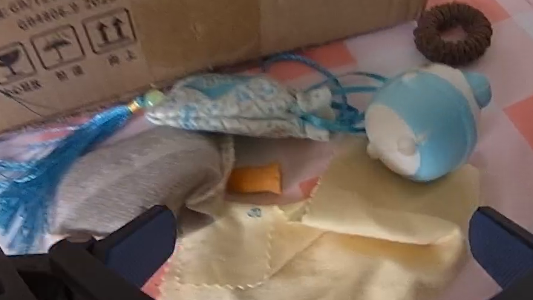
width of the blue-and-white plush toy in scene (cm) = 4.4
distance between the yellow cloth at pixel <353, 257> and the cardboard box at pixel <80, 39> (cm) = 13.9
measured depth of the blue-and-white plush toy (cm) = 16.3
